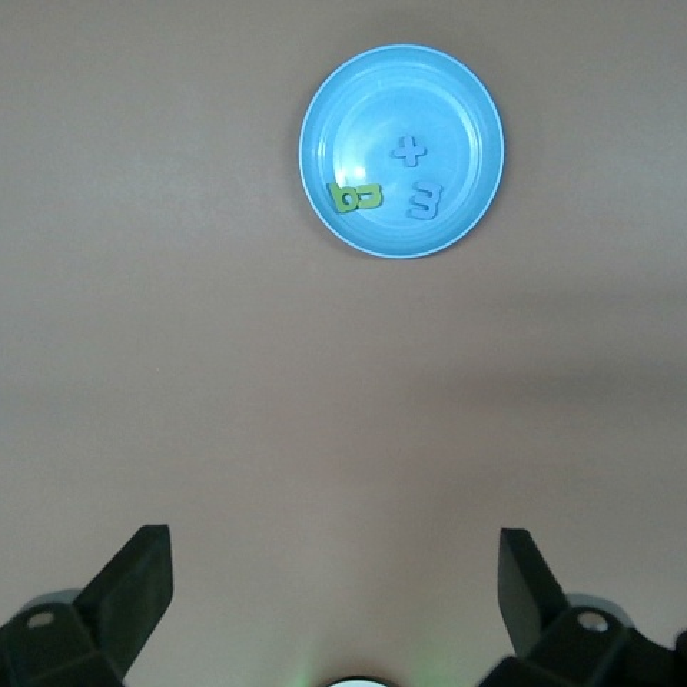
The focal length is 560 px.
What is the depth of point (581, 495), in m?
0.625
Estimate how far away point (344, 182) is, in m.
0.562
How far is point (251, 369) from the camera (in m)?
0.610
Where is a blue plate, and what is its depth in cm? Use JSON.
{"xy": [401, 146], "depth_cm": 55.4}
